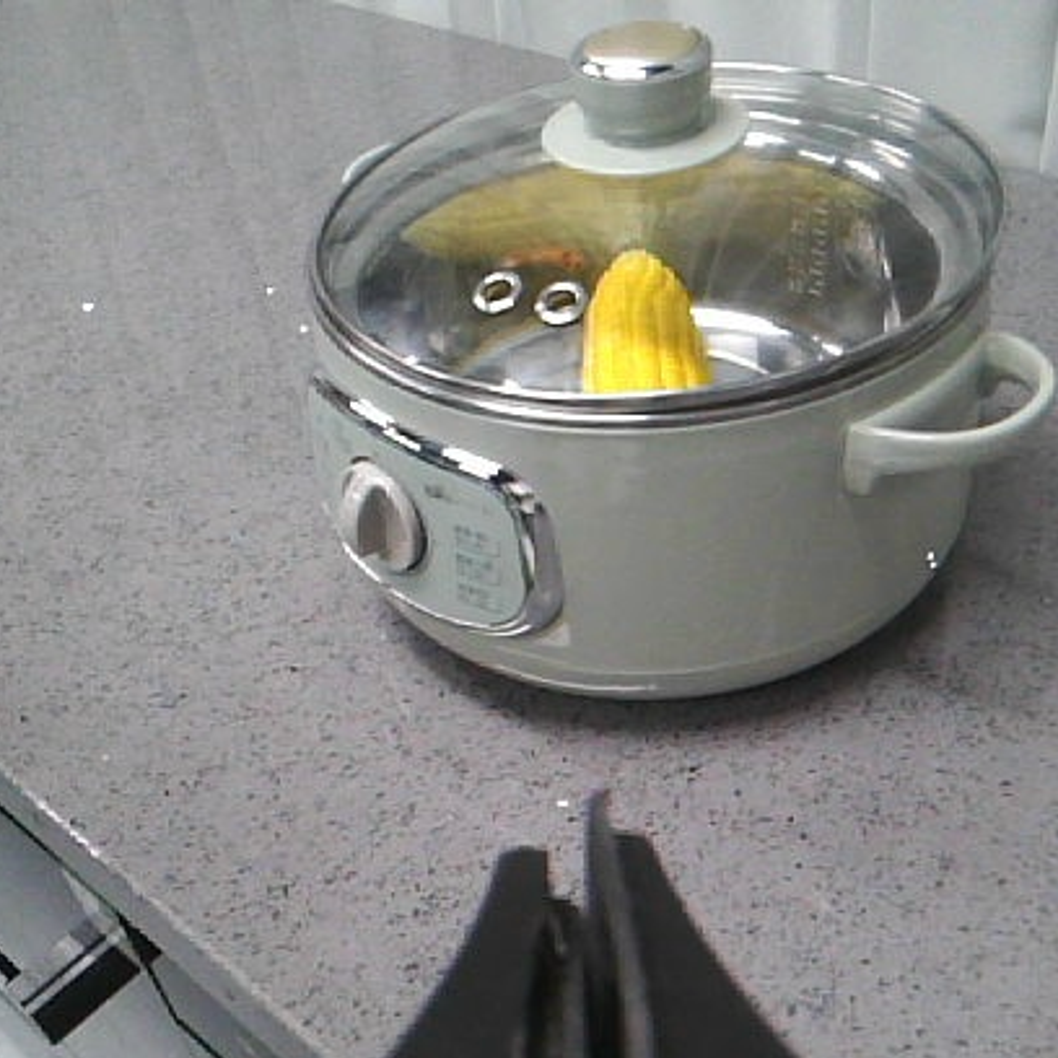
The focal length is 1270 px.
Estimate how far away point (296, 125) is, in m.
0.887
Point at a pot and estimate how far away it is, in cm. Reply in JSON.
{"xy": [704, 538], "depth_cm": 38.8}
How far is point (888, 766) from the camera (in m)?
0.436
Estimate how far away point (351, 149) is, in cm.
85.0
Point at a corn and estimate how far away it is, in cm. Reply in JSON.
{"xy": [646, 343], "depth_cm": 47.7}
